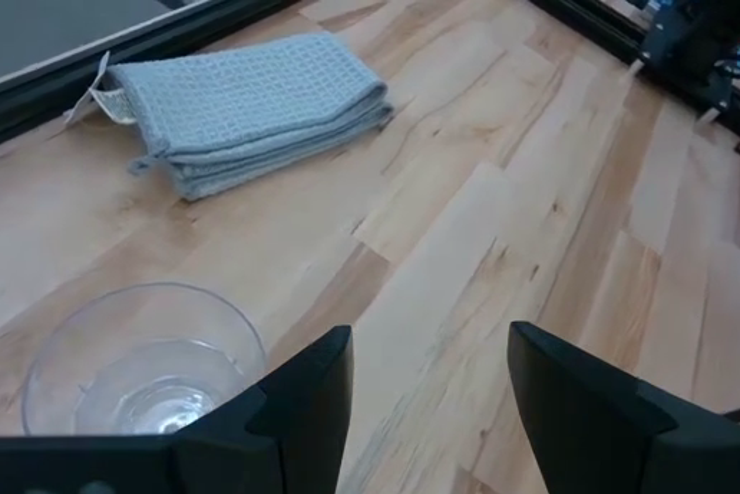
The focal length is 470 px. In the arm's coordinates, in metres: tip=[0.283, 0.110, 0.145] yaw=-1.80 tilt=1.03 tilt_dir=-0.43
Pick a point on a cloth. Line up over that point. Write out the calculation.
Cloth: pixel (245, 106)
Where the gripper would land: (311, 481)
Offset right in the picture ≈ -0.074 m
Offset up in the picture ≈ 0.229 m
Picture right, in the arm's axes = (cos(yaw), sin(yaw)) = (cos(-1.80), sin(-1.80)) = (-0.227, -0.974)
Picture up, in the arm's axes = (-sin(yaw), cos(yaw)) = (0.974, -0.227)
Move = offset right × picture right + offset up × picture up = -0.074 × (-0.227, -0.974) + 0.229 × (0.974, -0.227) = (0.240, 0.020) m
New position = tip + move = (0.283, 0.110) + (0.240, 0.020) = (0.523, 0.130) m
Distance to move = √(0.240² + 0.020²) = 0.241 m
Lined up before moving (within 0.02 m)? 0.241 ≥ 0.02, so no
